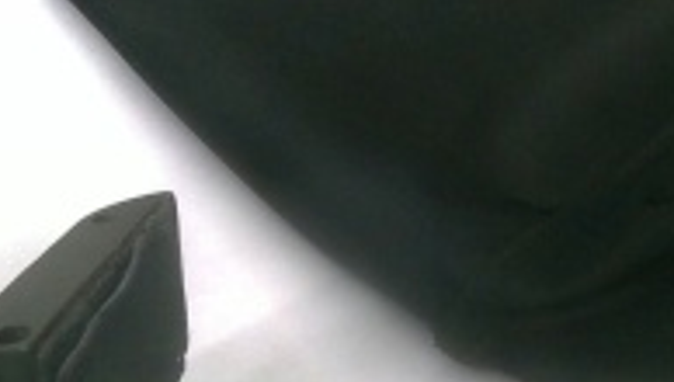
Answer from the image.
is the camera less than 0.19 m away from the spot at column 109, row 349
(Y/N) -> Y
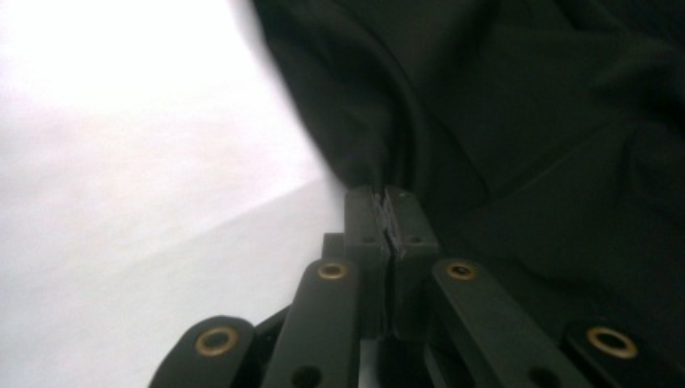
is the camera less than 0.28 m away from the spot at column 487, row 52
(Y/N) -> Y
